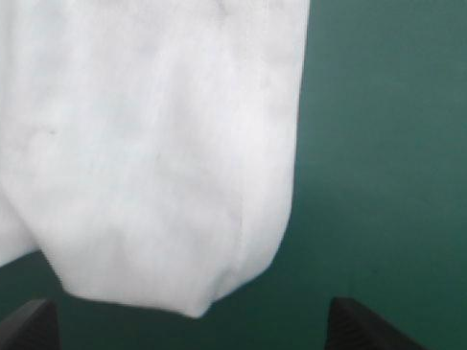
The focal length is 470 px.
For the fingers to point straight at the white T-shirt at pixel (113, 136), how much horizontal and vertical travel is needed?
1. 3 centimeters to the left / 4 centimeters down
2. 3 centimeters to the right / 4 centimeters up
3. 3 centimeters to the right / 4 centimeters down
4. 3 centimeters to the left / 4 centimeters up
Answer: 4.
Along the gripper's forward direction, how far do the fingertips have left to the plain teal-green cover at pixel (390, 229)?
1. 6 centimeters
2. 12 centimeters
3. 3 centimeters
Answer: 1.
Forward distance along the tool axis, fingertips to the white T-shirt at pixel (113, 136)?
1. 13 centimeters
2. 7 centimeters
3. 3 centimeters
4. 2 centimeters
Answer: 2.
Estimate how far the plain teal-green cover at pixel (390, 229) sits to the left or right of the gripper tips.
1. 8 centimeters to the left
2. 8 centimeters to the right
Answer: 2.
